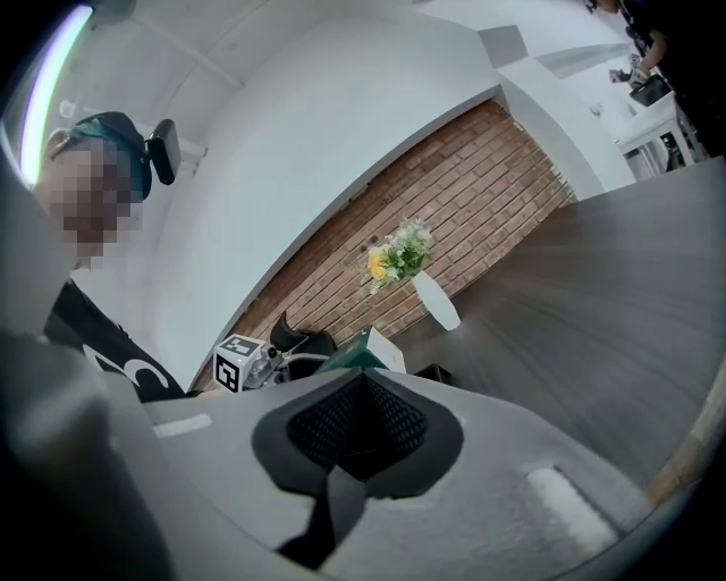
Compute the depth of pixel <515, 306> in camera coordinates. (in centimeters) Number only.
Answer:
34.6
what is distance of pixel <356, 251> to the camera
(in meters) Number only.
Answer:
0.829
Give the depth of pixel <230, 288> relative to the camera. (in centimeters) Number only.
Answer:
93.2
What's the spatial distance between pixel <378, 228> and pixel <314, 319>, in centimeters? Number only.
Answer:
60.1
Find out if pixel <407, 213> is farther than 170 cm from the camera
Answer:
No
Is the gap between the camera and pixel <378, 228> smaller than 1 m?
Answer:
Yes
